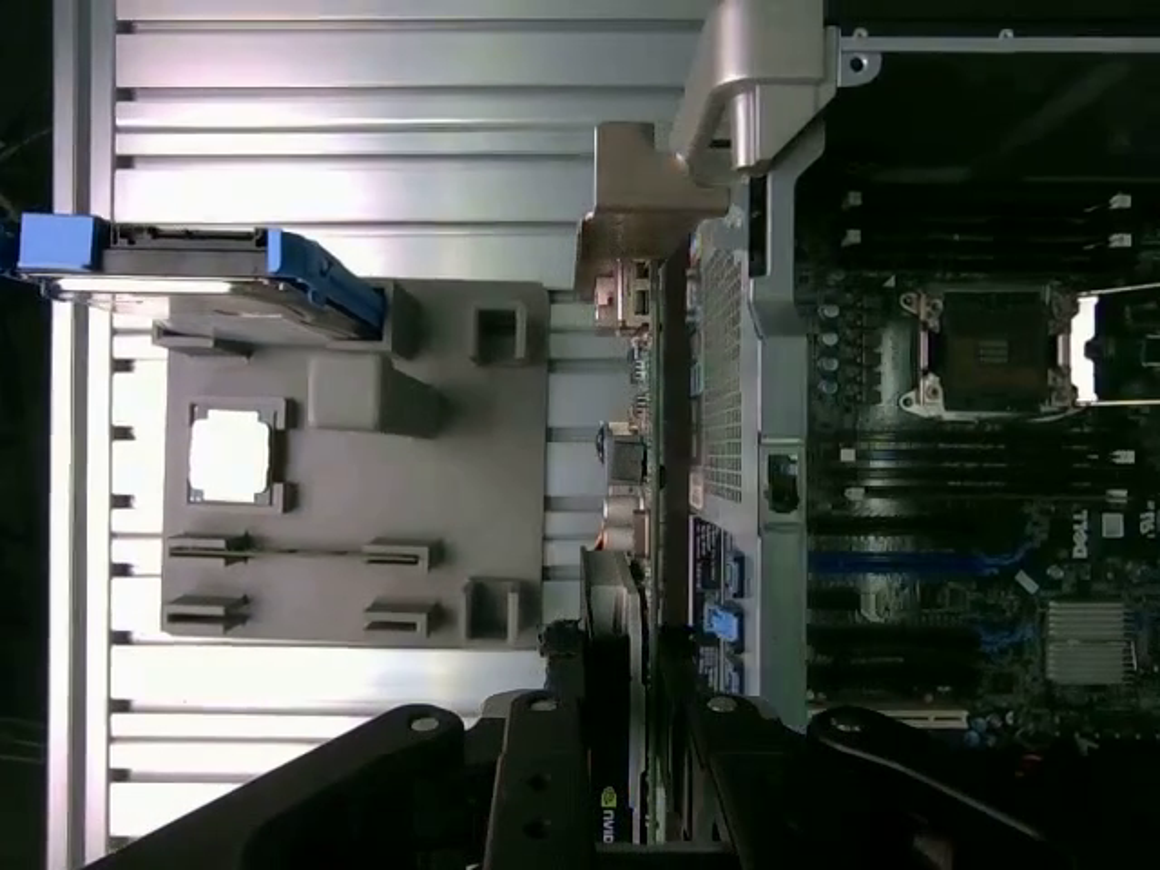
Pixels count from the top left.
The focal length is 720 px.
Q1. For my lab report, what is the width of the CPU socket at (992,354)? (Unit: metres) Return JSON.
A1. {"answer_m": 0.081}

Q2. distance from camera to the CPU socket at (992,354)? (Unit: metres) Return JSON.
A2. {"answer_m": 0.389}

